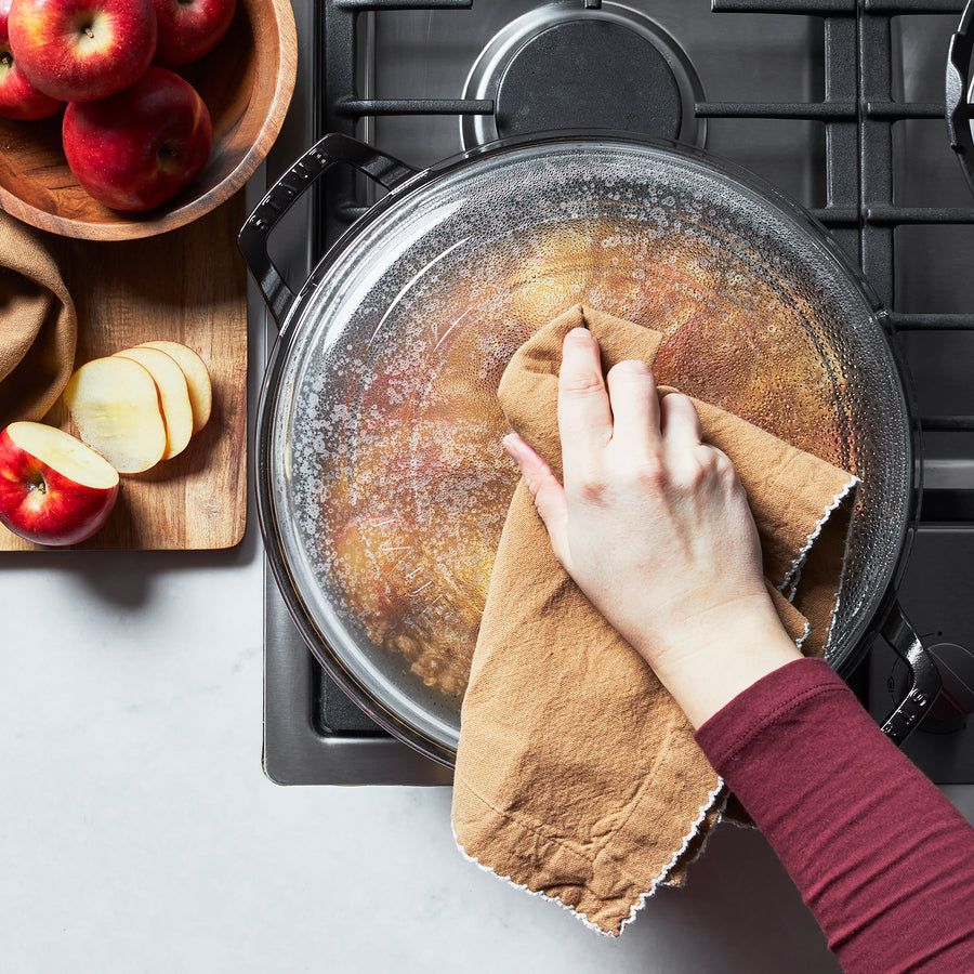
Am I right that the apple slice @ <118, 412> is closer to the camera than the brown linen napkin @ <587, 692>, or not? Answer in JSON.
Answer: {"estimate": false}
Please report the distance between the lens and the round burner cap @ <588, 82>. (in centimetres) Answer in JSON.
Answer: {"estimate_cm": 72.2}
Find the depth of the glass lid. (in centimetres) Answer in JSON.
Answer: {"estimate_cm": 64.8}
The red apple @ <139, 142> is how far from the camera? (in centimetres) Answer in JSON.
Answer: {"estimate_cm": 68.1}
Distance between the brown linen napkin @ <587, 692> and the glass lid @ <456, 337> please
(in centimetres) Answer in JSON.
Answer: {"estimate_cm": 17.4}
Could you tell me how far apart the round burner cap @ <588, 82> and the red apple @ <139, 142> really are? (in centimetres) Answer in JSON.
Answer: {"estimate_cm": 23.0}
Depth check: which is nearer the camera, the spot at pixel <532, 665> or the spot at pixel <912, 158>? Answer in JSON.
Answer: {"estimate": "spot at pixel <532, 665>"}
Could you tell me how far apart the spot at pixel <532, 665> and the apple slice @ <118, 412> really are? (in centimetres) Answer in JSON.
Answer: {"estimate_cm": 28.2}
